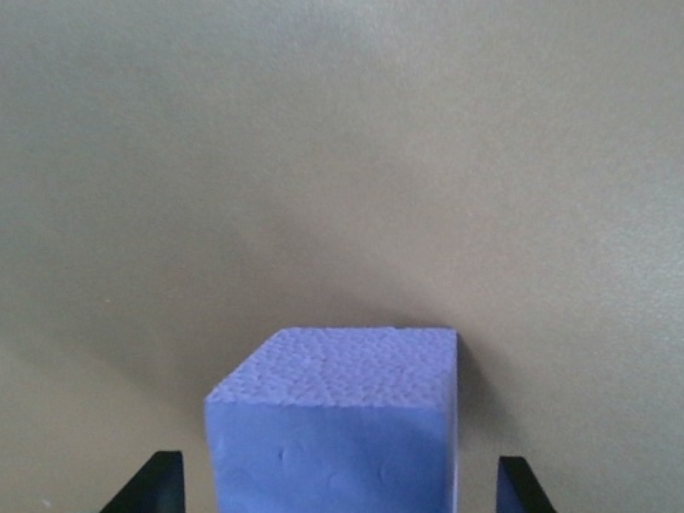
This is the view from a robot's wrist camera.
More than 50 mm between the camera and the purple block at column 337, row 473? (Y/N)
Y
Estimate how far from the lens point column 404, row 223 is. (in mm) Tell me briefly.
166 mm from the camera.
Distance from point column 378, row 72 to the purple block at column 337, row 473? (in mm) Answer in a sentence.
It's about 113 mm.
